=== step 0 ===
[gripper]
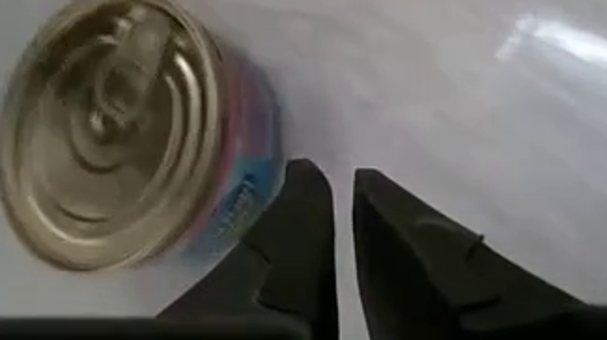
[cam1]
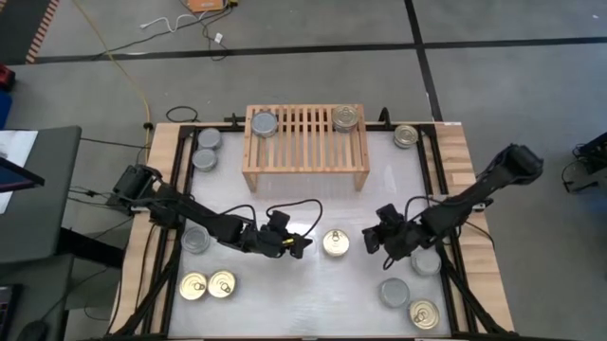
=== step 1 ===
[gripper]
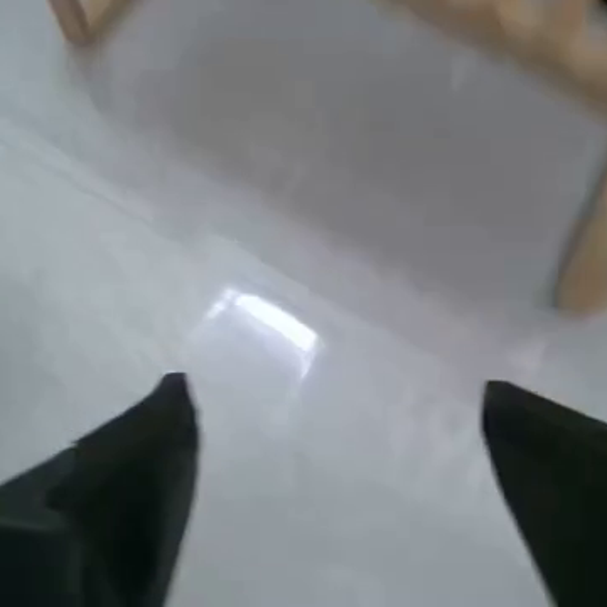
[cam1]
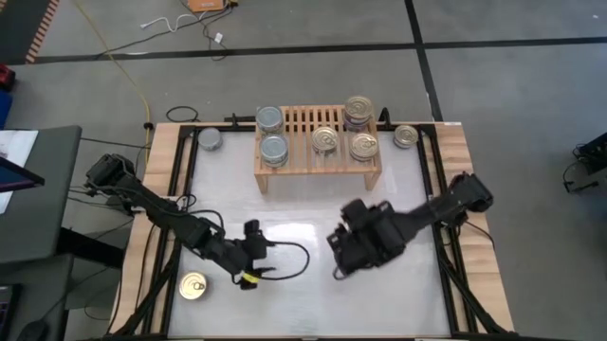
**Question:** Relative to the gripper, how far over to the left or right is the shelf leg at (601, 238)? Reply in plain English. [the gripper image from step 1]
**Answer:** Looks like 0.202 metres to the right.

